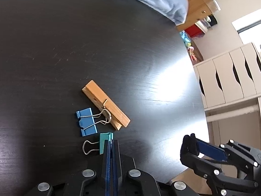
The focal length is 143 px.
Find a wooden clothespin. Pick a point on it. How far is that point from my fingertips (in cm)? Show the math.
Where the fingertips would meet: at (111, 147), depth ~ 13.1 cm
Wooden clothespin: at (106, 105), depth ~ 14.7 cm
Ahead = object depth - fingertip depth = 14.7 - 13.1 = 1.6 cm
Right of the fingertips ~ -0.5 cm
Down from the fingertips ~ -4.0 cm
Total distance = sqrt(ahead**2 + right**2 + down**2) = sqrt(1.6**2 + (-0.5)**2 + (-4.0)**2) = 4.3 cm
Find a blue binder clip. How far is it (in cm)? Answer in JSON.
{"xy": [86, 122], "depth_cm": 13.8}
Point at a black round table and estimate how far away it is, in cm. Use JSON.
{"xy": [16, 57], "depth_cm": 11.6}
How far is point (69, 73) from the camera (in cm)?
14.5
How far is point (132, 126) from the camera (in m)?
0.175
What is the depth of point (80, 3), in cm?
17.5
